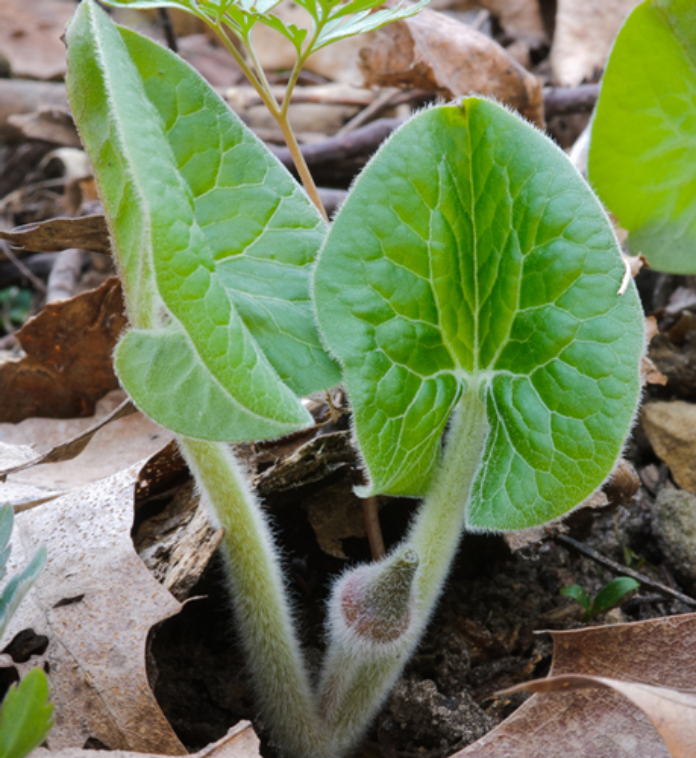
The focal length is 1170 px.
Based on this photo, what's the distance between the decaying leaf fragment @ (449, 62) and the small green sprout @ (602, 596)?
around 17.4 centimeters

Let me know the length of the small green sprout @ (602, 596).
around 1.4 centimeters

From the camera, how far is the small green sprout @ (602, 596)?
around 21.6 centimeters

